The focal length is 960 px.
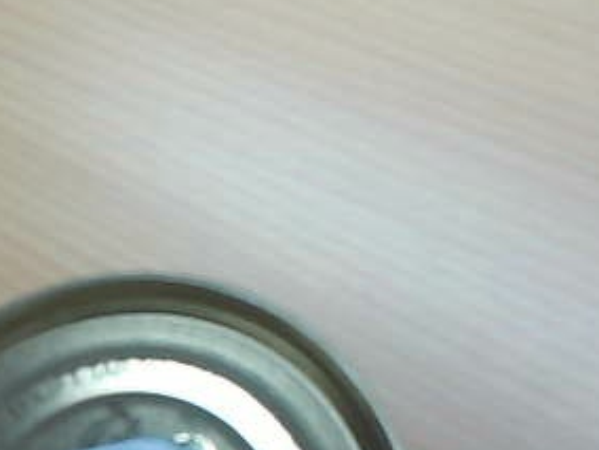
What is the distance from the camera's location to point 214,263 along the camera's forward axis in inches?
5.97

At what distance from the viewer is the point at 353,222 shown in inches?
6.13

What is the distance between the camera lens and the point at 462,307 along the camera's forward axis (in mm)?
148

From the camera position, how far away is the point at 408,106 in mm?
168

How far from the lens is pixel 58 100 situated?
0.552 ft

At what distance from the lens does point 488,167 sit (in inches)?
6.35

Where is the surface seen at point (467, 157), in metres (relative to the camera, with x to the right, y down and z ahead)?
(0.028, -0.011, 0.162)

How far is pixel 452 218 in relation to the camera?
6.15 inches

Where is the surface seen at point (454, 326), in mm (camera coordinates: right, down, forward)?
(23, 15, 147)

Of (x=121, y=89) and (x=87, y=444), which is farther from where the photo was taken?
(x=121, y=89)

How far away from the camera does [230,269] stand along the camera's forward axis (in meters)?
0.151

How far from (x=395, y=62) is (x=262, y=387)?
0.091 meters

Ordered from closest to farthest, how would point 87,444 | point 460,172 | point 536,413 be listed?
1. point 87,444
2. point 536,413
3. point 460,172

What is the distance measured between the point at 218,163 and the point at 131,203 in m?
0.016

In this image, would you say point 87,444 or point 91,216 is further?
point 91,216

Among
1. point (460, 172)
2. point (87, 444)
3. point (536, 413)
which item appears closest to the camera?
point (87, 444)

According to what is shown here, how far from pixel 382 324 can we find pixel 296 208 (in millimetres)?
24

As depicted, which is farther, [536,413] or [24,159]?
[24,159]

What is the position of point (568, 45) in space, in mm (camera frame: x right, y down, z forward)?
(49, -33, 175)

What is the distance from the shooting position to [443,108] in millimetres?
168

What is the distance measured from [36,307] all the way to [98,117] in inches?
2.83

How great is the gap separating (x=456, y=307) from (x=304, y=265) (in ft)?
0.078
